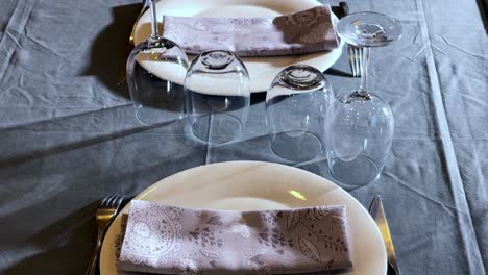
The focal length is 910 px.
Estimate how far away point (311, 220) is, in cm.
82.0
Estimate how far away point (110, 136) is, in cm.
97.1
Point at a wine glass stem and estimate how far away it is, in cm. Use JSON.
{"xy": [364, 69], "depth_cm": 89.0}
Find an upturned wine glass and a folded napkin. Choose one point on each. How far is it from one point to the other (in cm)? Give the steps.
Upturned wine glass: at (362, 108), depth ≈ 92.9 cm
Folded napkin: at (254, 32), depth ≈ 108.1 cm
Offset across the image ≈ 14.4 cm
Depth offset = 108.1 - 92.9 = 15.2 cm
Distance = √(offset across the image² + depth offset²) = √(14.4² + 15.2²) = 20.9 cm
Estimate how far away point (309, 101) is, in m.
0.98
